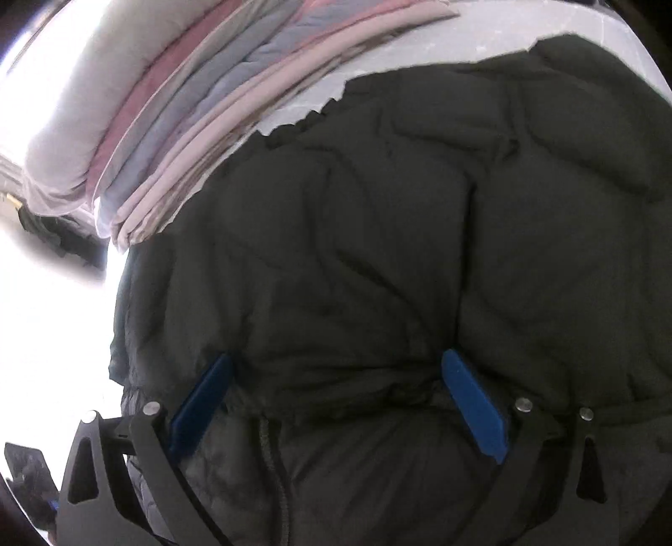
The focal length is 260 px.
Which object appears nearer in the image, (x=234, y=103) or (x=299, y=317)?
(x=299, y=317)

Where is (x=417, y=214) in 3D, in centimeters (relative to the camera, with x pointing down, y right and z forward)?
(-3.4, 3.9, 12.3)

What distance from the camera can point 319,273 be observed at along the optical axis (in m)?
0.130

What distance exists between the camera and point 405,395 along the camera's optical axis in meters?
0.111

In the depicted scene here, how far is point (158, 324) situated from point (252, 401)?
0.312 ft

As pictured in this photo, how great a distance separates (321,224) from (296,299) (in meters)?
0.044

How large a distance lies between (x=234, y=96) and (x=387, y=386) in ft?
1.602

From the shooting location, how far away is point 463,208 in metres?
0.112

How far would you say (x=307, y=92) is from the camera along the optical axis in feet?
0.964

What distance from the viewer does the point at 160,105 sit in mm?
321

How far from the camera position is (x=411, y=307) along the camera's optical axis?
0.119 m

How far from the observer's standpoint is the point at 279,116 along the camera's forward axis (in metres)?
0.300

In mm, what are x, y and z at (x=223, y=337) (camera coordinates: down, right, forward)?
(29, -61, 128)

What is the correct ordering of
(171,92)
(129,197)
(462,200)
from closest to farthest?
(462,200), (171,92), (129,197)

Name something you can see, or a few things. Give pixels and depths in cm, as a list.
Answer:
- jacket [399, 252]: 12.4 cm

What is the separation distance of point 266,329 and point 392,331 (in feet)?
0.199

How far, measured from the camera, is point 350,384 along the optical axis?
0.115 metres

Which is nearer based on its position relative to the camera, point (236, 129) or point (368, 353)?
point (368, 353)
